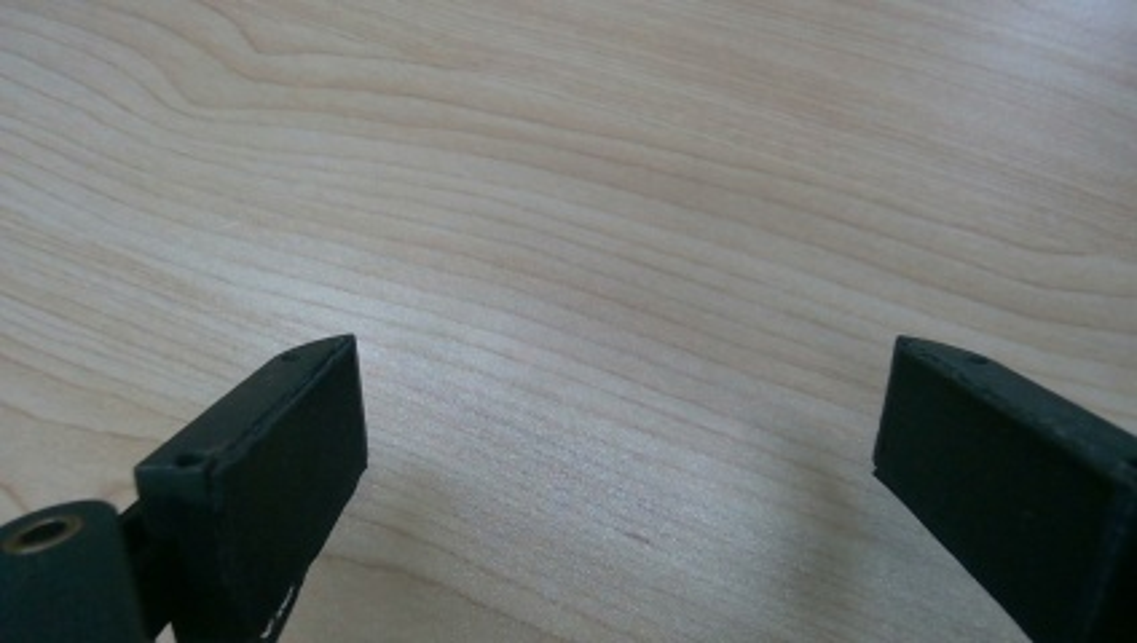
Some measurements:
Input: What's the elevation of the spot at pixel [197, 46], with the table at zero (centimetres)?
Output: 0.0 centimeters.
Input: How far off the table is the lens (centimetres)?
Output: 11.4 centimeters.
